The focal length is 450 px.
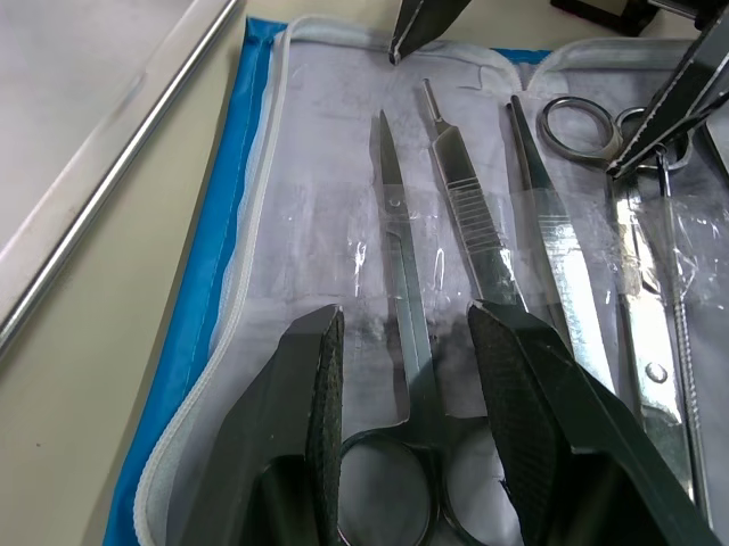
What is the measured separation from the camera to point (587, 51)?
0.494 ft

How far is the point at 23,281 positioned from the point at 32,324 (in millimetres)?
12

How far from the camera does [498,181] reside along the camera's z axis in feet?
0.413

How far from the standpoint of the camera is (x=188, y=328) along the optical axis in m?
0.104

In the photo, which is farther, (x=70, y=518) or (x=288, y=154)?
(x=288, y=154)

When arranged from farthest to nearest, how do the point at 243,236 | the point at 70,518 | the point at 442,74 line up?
1. the point at 442,74
2. the point at 243,236
3. the point at 70,518

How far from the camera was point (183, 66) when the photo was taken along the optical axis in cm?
14.4

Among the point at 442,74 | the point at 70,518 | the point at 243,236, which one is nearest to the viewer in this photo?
the point at 70,518

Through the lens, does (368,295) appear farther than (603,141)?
No

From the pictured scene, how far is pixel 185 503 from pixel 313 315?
1.71 inches

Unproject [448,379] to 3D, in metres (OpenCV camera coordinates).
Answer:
(0.019, 0.024, 0.100)

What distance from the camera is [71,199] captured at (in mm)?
123

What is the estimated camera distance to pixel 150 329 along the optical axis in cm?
10.6

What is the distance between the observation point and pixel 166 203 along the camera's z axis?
0.124 m

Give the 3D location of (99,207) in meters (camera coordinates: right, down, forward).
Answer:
(-0.073, -0.018, 0.121)

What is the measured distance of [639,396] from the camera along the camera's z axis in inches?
3.89

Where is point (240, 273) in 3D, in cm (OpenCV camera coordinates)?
(-3.1, 0.0, 10.9)

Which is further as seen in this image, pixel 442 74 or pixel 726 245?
pixel 442 74

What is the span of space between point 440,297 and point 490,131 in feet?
0.196

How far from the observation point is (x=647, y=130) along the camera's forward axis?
0.117 meters

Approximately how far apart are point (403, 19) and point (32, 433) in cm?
15.0
